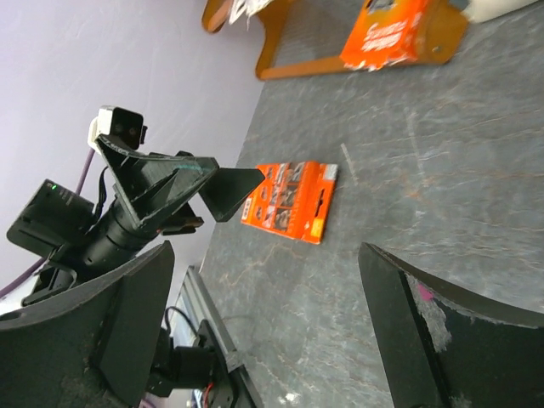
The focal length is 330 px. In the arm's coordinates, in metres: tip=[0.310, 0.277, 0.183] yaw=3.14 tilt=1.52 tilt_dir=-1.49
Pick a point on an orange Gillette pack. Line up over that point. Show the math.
Orange Gillette pack: pixel (290, 204)
Going straight down, the gripper lands at: (476, 310)
Offset right in the picture ~ -0.166 m
Offset up in the picture ~ 0.175 m
Picture right, in the arm's axes = (cos(yaw), sin(yaw)) = (cos(3.14), sin(3.14)) = (-1.000, 0.002)
Picture up, in the arm's axes = (-sin(yaw), cos(yaw)) = (-0.002, -1.000)
Move = offset right * picture right + offset up * picture up = -0.166 * (-1.000, 0.002) + 0.175 * (-0.002, -1.000) = (0.166, -0.175) m
Target = tip + move = (0.310, 0.277) + (0.166, -0.175) = (0.476, 0.102) m
Length of the move = sqrt(0.166**2 + (-0.175)**2) = 0.241 m
Already lined up (within 0.02 m)? 0.241 >= 0.02, so no
